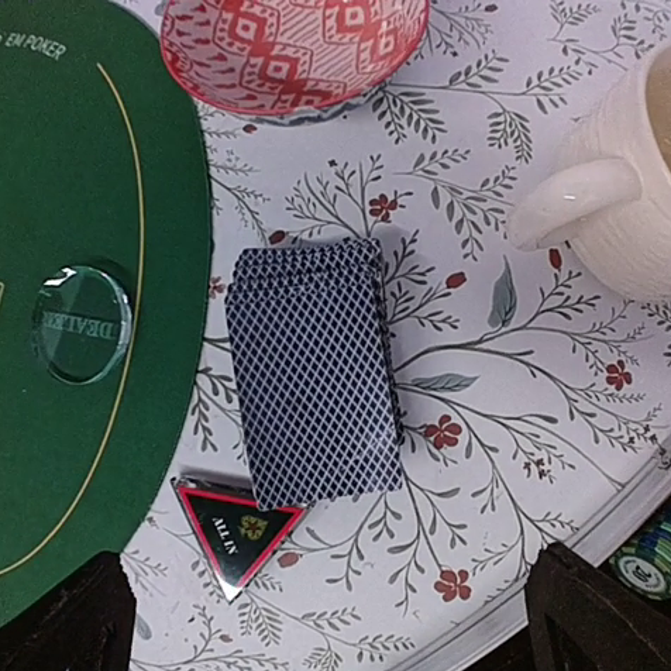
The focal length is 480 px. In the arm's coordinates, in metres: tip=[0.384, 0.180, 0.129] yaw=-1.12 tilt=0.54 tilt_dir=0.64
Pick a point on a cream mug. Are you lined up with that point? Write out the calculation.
Cream mug: pixel (657, 196)
Where the gripper would land: (355, 485)
Gap right in the image: about 0.107 m
Gap up in the image: about 0.098 m
Image right, in the arm's axes = (cos(yaw), sin(yaw)) = (cos(-1.12), sin(-1.12)) = (0.436, -0.900)
Image up, in the arm's axes = (-sin(yaw), cos(yaw)) = (0.900, 0.436)
Move = gap right * image right + gap up * image up = 0.107 * (0.436, -0.900) + 0.098 * (0.900, 0.436) = (0.135, -0.054) m
Goal = tip + move = (0.384, 0.180) + (0.135, -0.054) = (0.519, 0.126) m
Distance to move = sqrt(0.135^2 + (-0.054)^2) = 0.145 m
Lined up (within 0.02 m)? 0.145 >= 0.02, so no
